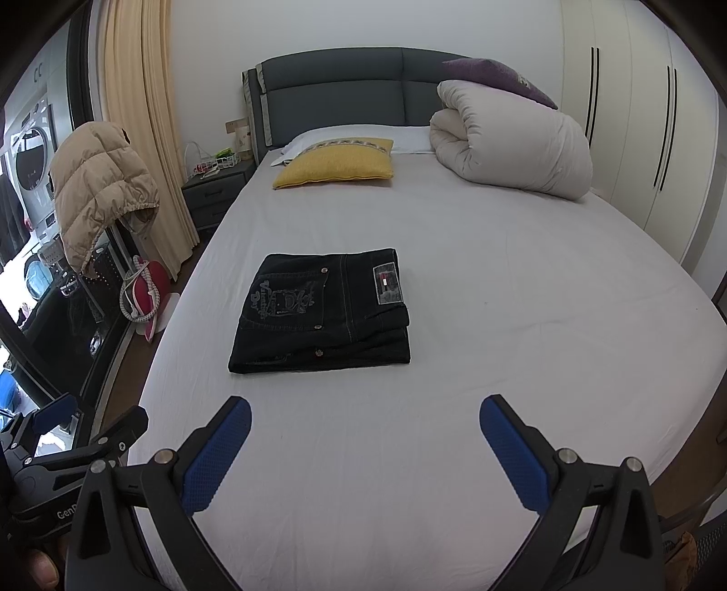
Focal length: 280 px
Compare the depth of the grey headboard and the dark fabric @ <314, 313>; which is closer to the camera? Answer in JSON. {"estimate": "dark fabric"}
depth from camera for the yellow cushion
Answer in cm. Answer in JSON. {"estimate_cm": 91}
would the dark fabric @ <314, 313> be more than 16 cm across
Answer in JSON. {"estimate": true}
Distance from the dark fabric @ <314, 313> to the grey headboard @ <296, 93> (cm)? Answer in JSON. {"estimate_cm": 175}
